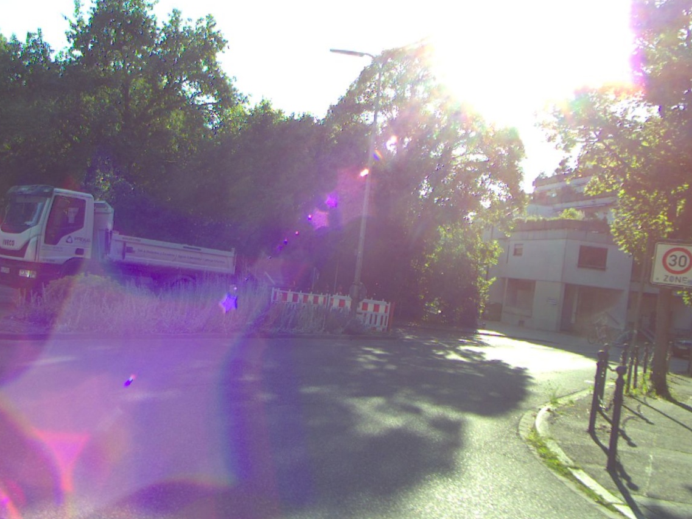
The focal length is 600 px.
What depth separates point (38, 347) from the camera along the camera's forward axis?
27.1 feet

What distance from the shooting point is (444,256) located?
31048 millimetres

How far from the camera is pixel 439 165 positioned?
28.6 m

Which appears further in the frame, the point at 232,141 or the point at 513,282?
the point at 513,282

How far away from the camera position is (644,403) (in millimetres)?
12711

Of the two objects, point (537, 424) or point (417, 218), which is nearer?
point (537, 424)

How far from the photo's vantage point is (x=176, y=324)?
11.8m

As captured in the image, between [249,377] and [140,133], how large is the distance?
22477 millimetres

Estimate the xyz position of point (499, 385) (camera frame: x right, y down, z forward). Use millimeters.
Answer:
(2992, 2403, 12456)

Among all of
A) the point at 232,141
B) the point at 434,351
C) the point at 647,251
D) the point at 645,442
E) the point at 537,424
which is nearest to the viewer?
the point at 645,442

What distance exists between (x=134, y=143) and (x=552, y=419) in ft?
71.4

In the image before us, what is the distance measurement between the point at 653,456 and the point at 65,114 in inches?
904

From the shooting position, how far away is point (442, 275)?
3082cm

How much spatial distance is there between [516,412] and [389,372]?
273cm

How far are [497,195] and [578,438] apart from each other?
70.1 feet

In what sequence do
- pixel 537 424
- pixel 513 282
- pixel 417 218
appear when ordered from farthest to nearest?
pixel 513 282, pixel 417 218, pixel 537 424

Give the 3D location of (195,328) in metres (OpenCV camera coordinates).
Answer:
(-3.09, 1.37, 11.99)

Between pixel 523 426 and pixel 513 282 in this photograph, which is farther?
pixel 513 282

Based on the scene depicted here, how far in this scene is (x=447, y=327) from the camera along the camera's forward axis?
31367mm

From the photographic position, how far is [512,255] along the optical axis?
48.4 meters

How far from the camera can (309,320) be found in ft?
53.6

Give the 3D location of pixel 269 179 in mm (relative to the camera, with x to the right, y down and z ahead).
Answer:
(-3257, -3247, 25104)

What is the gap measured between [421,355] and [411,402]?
23.8 feet
